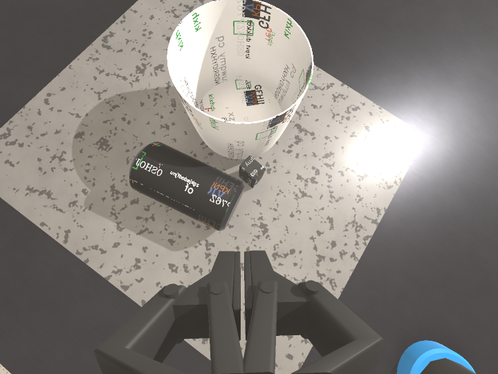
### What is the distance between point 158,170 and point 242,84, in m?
0.19

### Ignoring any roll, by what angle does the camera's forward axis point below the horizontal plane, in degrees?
78

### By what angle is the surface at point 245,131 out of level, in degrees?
90

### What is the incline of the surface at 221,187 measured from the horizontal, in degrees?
20

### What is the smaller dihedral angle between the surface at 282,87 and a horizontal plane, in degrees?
86

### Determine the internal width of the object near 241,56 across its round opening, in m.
0.14

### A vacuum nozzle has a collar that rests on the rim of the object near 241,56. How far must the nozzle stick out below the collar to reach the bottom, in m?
0.11

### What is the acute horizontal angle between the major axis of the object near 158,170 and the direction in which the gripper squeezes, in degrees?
26

